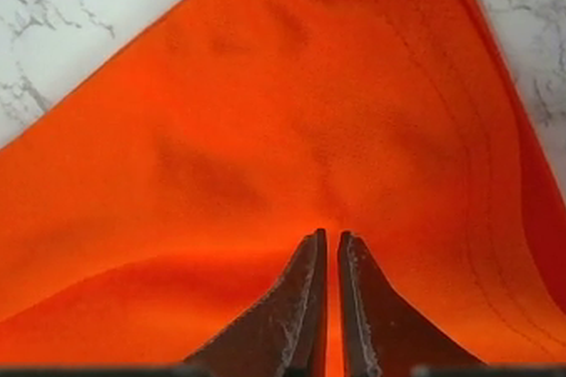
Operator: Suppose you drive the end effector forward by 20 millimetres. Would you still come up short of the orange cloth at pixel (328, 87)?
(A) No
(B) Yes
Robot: B
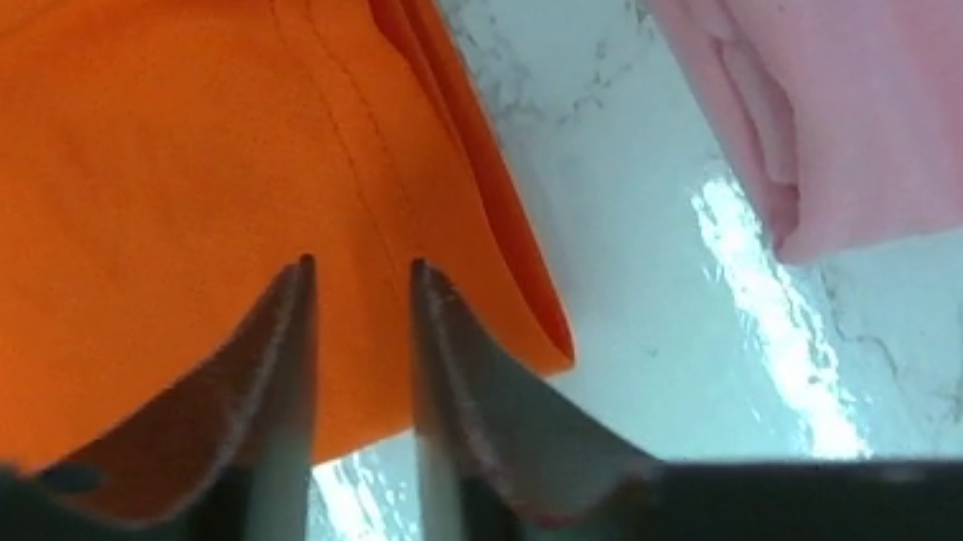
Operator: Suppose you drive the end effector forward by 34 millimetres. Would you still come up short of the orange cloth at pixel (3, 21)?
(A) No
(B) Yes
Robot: B
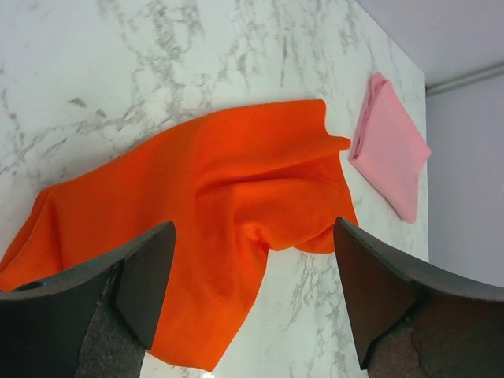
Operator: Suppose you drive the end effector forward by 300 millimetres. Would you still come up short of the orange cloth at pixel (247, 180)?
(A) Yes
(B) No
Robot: B
